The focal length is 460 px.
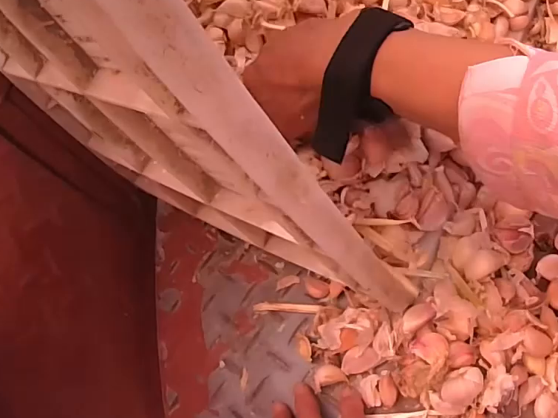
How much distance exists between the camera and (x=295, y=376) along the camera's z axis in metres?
0.349

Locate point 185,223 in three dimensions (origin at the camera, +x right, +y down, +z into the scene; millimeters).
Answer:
(-98, 15, 468)

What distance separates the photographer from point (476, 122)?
0.624 ft

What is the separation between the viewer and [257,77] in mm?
294

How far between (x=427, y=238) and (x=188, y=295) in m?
0.230

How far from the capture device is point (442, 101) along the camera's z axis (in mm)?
208

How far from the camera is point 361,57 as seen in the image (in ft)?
0.735

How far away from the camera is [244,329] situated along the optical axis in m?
0.392

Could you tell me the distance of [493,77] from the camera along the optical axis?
0.588ft

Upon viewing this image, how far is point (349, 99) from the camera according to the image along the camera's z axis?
0.231 metres

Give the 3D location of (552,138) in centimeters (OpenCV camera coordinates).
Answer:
(11.2, -3.1, 16.4)

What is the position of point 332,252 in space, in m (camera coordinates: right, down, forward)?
(0.024, 0.020, 0.208)

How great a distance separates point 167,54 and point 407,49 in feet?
0.474

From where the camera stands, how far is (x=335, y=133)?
0.796 ft
